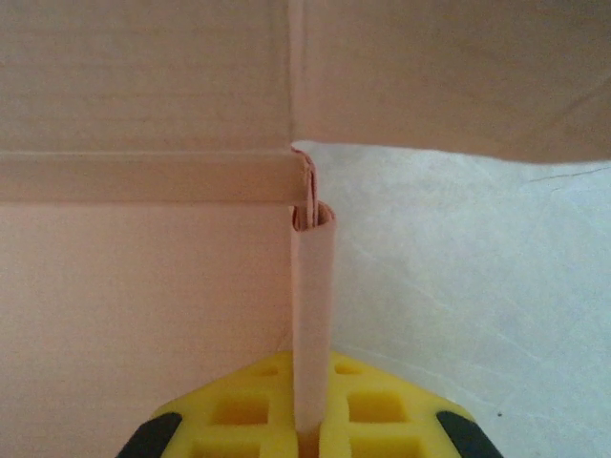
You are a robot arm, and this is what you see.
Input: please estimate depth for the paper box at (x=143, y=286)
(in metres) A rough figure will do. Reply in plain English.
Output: The estimated depth of the paper box at (x=143, y=286) from the camera is 0.10 m.
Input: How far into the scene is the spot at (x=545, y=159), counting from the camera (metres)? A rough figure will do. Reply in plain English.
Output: In this image, the depth of the spot at (x=545, y=159) is roughly 0.09 m.
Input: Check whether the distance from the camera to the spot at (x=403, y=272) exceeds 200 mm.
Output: Nope.
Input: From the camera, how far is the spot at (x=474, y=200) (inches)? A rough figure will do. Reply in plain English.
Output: From the lens, the spot at (x=474, y=200) is about 4 in away.
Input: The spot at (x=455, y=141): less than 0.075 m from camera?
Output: Nope.
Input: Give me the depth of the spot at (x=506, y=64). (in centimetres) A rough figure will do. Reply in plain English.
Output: Looking through the camera, the spot at (x=506, y=64) is about 9 cm away.
